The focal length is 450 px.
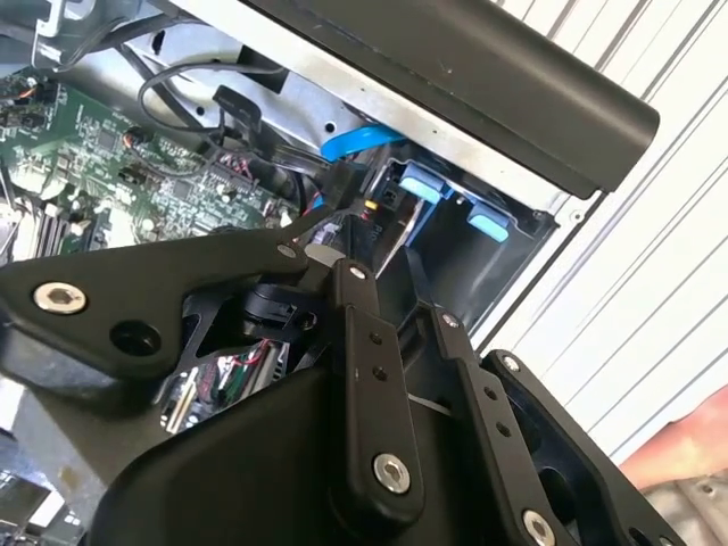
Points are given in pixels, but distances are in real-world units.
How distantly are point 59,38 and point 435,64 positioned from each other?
0.441 feet

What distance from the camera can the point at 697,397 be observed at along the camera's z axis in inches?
15.33

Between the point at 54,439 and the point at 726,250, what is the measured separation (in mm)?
410

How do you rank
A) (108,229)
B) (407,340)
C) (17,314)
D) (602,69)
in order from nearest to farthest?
(17,314) → (407,340) → (602,69) → (108,229)

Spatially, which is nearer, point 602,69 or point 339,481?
point 339,481

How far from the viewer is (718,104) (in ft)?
0.939

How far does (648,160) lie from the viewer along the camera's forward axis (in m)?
0.305

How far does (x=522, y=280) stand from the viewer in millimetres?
183

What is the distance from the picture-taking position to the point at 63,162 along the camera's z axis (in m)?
0.320

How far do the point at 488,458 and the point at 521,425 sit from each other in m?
0.036

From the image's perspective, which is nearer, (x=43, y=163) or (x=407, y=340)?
(x=407, y=340)

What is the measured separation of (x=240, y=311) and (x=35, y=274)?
0.139 ft

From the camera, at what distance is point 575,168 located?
156mm

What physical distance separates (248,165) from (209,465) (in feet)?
0.906

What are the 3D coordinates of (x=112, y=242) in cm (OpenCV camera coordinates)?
(-19.4, -2.2, 34.7)

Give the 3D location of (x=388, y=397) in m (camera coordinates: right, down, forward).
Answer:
(0.005, 0.022, 0.080)

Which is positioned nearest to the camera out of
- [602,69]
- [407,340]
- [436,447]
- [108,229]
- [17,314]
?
[17,314]

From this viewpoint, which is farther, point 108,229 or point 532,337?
point 532,337

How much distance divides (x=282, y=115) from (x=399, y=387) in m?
0.178

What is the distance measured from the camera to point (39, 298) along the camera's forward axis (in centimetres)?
6.6

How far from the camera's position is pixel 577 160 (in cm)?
15.5

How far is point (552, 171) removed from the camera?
15.7 centimetres

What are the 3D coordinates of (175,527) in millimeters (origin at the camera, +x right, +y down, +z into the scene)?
(-22, 31, 53)
